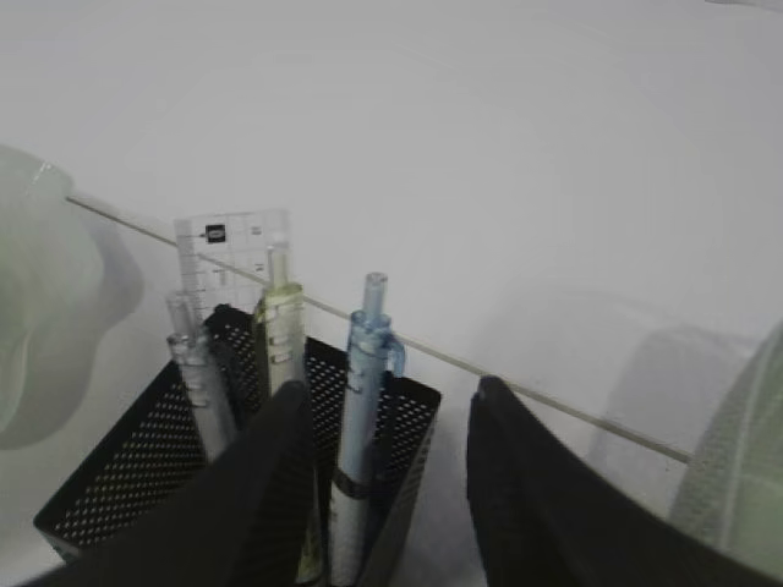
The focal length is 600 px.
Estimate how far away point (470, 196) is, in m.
0.394
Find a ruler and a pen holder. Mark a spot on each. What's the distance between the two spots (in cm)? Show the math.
Ruler: pixel (218, 245), depth ≈ 16.1 cm
Pen holder: pixel (151, 453), depth ≈ 16.5 cm
Difference across the image ≈ 6.0 cm
Depth difference = 16.5 − 16.1 = 0.4 cm
Distance = √(difference across the image² + depth difference²) = √(6.0² + 0.4²) = 6.0 cm
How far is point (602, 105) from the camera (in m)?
0.484
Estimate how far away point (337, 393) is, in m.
0.180
